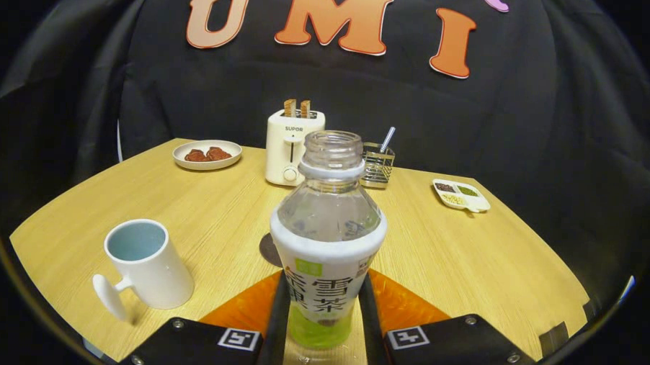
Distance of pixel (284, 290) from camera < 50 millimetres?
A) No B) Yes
A)
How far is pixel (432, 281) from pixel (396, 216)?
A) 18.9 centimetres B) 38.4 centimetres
A)
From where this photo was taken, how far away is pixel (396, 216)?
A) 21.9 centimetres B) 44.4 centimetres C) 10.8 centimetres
B)
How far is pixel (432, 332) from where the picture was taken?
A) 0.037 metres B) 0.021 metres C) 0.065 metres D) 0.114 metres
C)
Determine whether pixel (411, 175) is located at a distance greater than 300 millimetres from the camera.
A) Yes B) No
A)
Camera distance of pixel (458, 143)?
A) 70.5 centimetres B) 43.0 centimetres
A)
